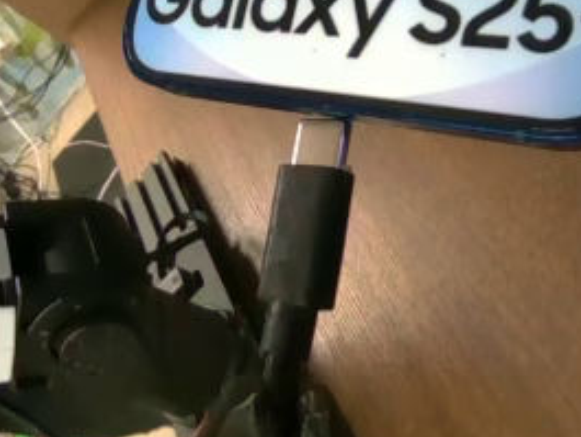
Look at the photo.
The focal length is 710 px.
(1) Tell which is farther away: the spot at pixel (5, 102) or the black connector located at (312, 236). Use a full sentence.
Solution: Between the spot at pixel (5, 102) and the black connector located at (312, 236), the one lying at greater depth is the spot at pixel (5, 102).
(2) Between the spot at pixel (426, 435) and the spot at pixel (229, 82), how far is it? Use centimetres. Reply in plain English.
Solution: Straight-line distance, the spot at pixel (229, 82) to the spot at pixel (426, 435): 30 cm.
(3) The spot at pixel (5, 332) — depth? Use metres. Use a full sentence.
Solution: Along the camera's viewing axis, the spot at pixel (5, 332) is 0.32 m out.
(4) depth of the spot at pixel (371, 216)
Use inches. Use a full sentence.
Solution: Relative to the camera, the spot at pixel (371, 216) sits at a depth of 17 in.
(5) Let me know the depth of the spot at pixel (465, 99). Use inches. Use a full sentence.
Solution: Seen from the camera, the spot at pixel (465, 99) lies at a depth of 3 in.
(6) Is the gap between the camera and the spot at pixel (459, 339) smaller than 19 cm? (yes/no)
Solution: No.
